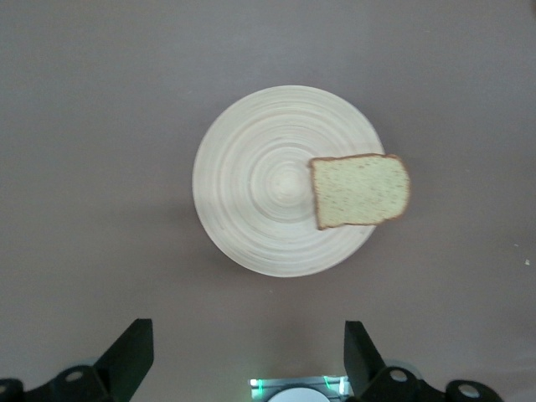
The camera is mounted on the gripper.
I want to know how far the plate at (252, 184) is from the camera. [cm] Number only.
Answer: 52.3
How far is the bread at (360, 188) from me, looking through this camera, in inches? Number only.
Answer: 19.5
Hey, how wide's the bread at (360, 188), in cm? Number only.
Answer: 14.3
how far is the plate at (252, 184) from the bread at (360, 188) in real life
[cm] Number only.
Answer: 16.9
